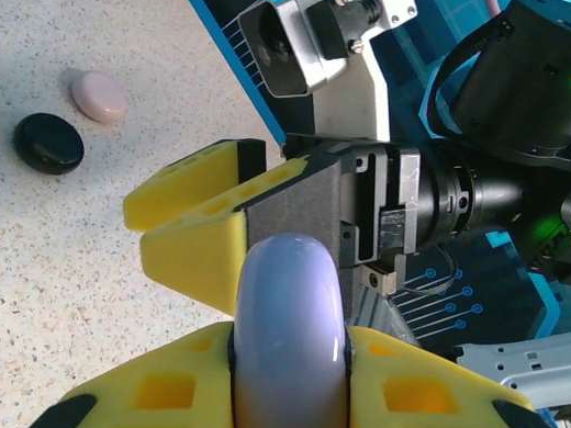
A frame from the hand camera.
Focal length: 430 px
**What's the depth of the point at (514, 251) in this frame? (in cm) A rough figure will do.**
About 68 cm.

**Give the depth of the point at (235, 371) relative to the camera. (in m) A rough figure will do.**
Depth: 0.08 m.

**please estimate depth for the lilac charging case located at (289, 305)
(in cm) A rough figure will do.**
7 cm or so.

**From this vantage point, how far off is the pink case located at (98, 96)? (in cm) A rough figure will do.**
37 cm.

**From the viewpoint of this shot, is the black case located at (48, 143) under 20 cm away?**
No.

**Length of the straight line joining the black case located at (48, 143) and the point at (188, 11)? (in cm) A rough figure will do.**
Around 40 cm, point to point.

